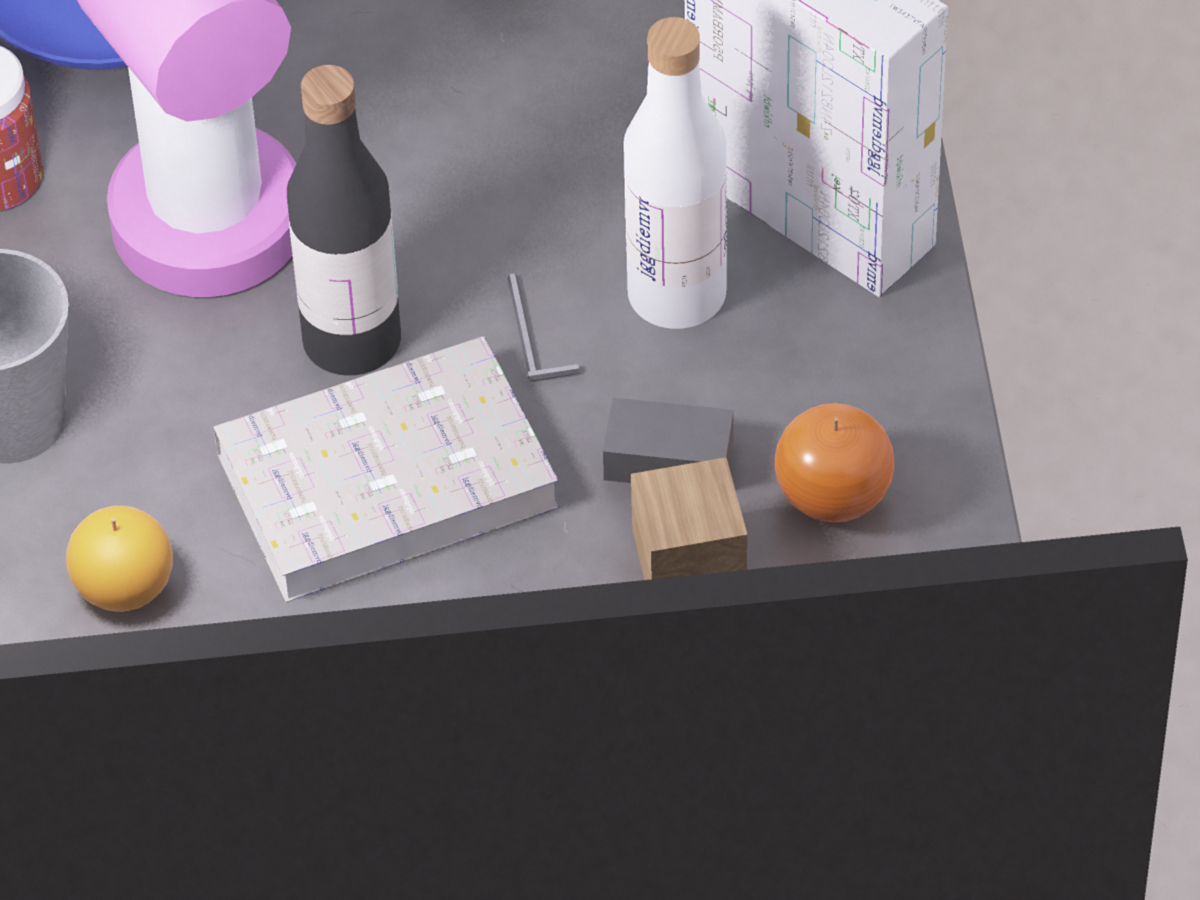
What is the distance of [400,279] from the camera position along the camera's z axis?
120.02 inches

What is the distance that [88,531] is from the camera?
287.2 centimetres

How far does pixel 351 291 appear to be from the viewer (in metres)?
2.941

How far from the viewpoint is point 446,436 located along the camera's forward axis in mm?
2941

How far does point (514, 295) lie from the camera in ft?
9.948

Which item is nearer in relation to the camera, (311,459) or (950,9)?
(311,459)

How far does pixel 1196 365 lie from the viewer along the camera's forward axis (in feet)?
13.139

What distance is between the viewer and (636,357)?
9.871ft

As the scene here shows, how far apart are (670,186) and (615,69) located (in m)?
0.250

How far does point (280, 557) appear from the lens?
289.1cm

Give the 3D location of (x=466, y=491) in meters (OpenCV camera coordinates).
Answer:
(-0.078, 0.024, 2.916)

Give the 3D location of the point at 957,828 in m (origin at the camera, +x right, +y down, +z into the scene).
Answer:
(0.184, 0.195, 2.572)

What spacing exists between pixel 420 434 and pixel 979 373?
0.340 meters

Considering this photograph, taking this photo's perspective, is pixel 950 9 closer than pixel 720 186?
No

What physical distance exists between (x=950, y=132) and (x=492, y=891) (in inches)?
66.79

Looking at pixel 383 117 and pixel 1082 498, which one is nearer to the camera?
pixel 383 117

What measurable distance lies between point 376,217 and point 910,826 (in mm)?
553
